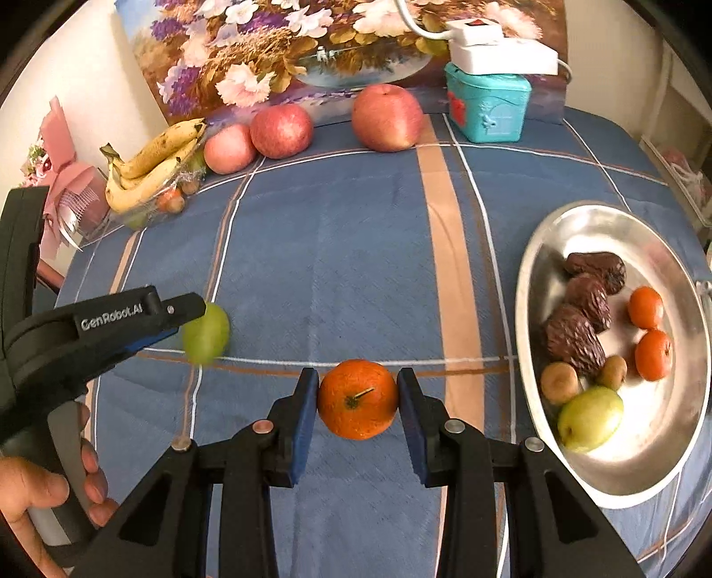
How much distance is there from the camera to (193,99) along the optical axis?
24.9 centimetres

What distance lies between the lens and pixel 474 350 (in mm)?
157

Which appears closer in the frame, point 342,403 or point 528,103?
point 342,403

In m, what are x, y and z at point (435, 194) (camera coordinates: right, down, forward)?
(0.067, -0.091, 0.204)

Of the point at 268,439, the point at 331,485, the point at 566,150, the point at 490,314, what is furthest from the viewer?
the point at 566,150

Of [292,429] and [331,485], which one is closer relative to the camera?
[292,429]

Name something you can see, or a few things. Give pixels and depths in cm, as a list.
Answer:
- blue checked cloth (356, 267): 19.6 cm
- teal box (487, 107): 18.9 cm
- silver tray (579, 218): 14.7 cm

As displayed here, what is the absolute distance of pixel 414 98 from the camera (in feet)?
0.68

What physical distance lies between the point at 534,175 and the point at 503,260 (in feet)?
0.38

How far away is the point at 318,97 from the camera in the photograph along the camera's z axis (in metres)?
0.27

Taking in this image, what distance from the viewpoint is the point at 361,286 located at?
0.19 meters

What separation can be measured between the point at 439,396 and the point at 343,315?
82 millimetres

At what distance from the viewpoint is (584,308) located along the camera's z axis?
0.13m

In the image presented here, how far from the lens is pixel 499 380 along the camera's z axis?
0.15 meters

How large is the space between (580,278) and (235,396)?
0.830 feet

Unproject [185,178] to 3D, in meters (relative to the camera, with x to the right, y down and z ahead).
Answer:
(-0.210, -0.157, 0.265)

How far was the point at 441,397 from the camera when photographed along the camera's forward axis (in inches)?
5.94

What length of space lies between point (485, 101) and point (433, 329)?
0.729 ft
